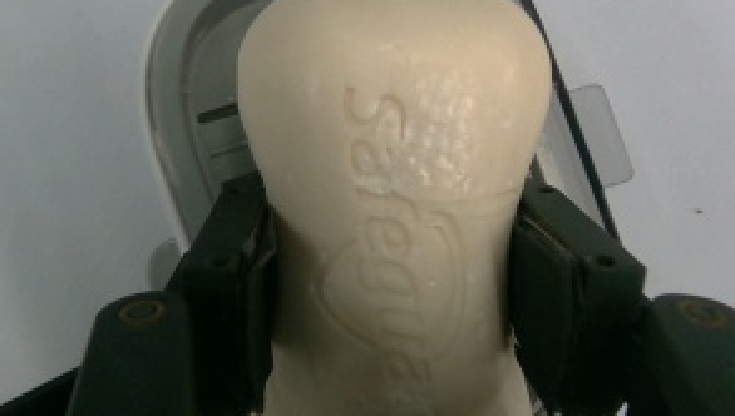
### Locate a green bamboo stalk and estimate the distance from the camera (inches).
Green bamboo stalk not found.

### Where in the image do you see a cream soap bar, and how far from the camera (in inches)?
[400, 251], 3.2 in

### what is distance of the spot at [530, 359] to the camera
3.3 in.

